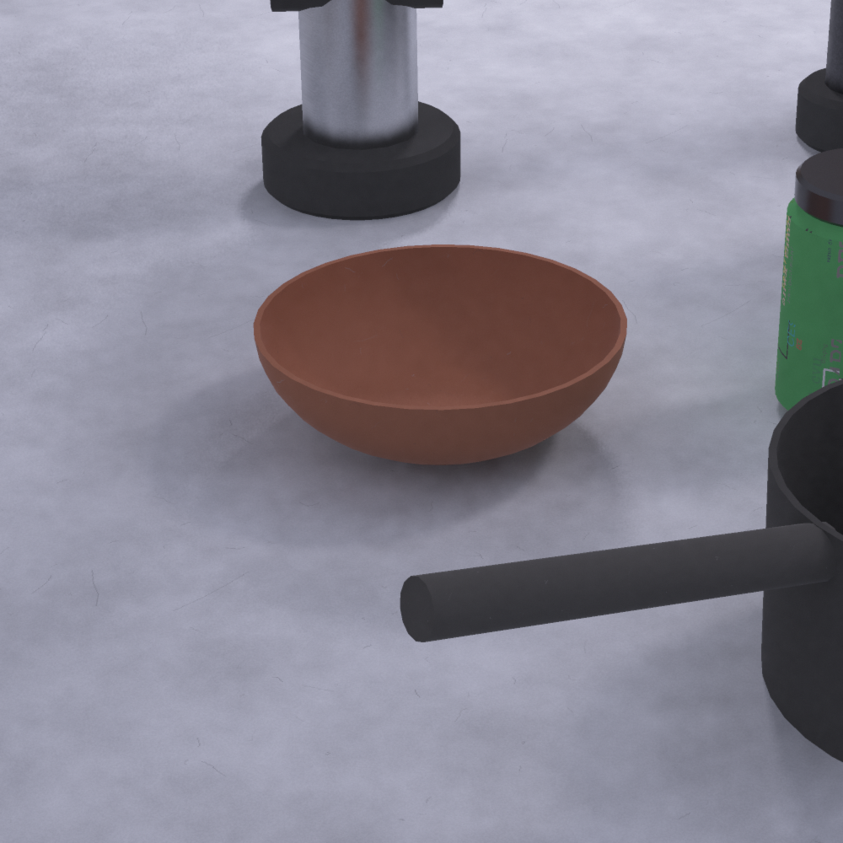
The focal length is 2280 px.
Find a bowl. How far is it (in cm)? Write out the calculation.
Position in the image: (440, 350)
Edges: (258, 354), (621, 354)
Apparent size = 621 - 258 = 363 px
Physical size ~ 16.5 cm
Depth = focal length * physical size / apparent size = 2280 * 16.5 / 363 = 103.6 cm
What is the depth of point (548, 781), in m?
0.85
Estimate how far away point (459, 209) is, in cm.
131.4
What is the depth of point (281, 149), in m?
1.31
